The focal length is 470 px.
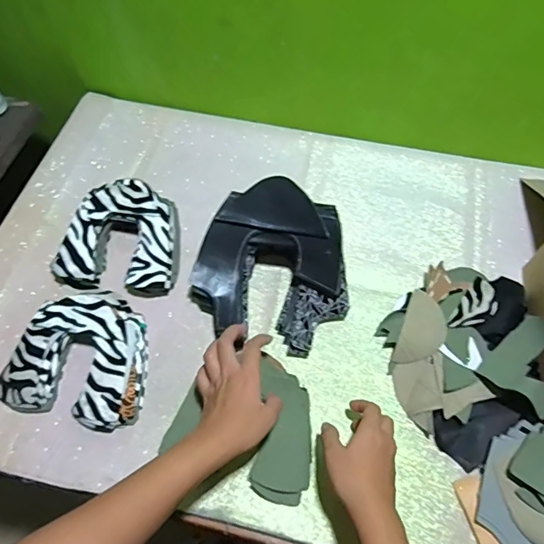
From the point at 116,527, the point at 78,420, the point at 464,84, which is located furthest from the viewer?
the point at 464,84

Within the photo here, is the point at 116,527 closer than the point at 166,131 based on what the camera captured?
Yes

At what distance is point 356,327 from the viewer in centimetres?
61.2

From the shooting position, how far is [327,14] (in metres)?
0.638

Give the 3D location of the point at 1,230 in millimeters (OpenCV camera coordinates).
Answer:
(-404, -62, 697)

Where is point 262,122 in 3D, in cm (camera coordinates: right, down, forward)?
(-1.5, -25.5, 79.3)

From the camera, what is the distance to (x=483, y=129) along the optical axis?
71.9cm

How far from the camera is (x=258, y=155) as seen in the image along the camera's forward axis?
0.769 meters

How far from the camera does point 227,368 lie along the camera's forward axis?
49.2cm

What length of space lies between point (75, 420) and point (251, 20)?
0.567 m

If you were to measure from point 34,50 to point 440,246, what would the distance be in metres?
0.748

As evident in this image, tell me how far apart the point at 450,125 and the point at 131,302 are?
555 mm

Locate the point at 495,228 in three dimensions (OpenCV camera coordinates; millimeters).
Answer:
(331, -64, 689)

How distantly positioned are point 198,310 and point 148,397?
12.9cm

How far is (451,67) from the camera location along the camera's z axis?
0.679 m

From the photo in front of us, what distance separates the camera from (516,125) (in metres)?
0.697

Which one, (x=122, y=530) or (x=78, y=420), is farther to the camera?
(x=78, y=420)

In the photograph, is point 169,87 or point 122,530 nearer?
point 122,530

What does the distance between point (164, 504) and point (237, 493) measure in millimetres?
141

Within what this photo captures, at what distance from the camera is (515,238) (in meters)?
0.678

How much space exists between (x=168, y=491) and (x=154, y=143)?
0.568m

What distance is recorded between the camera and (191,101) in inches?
31.53

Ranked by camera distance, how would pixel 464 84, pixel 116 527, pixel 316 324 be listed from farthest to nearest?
pixel 464 84 → pixel 316 324 → pixel 116 527
